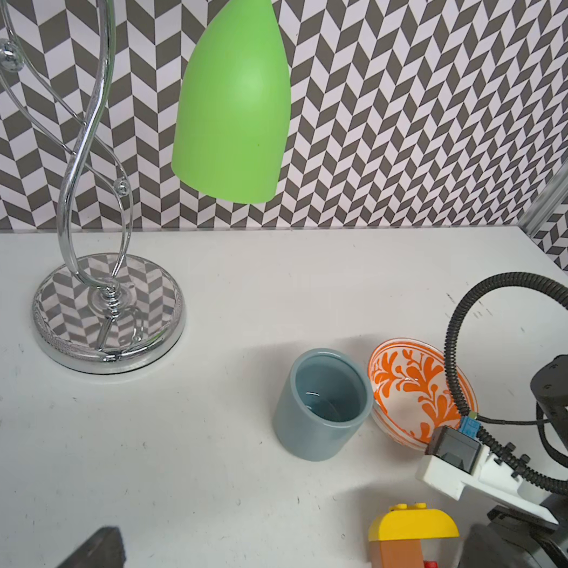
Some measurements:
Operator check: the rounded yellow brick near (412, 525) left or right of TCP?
I'm going with right.

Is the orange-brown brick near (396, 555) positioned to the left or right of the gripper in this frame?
Pretty sure it's right.

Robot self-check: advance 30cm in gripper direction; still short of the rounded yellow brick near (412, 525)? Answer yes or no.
no

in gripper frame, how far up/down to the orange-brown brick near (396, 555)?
Move 18.7cm down.

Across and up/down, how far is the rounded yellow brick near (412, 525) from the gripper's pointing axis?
Shift 11.1cm to the right and 17.7cm down.

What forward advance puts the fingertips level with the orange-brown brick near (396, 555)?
Approx. 11.6cm.

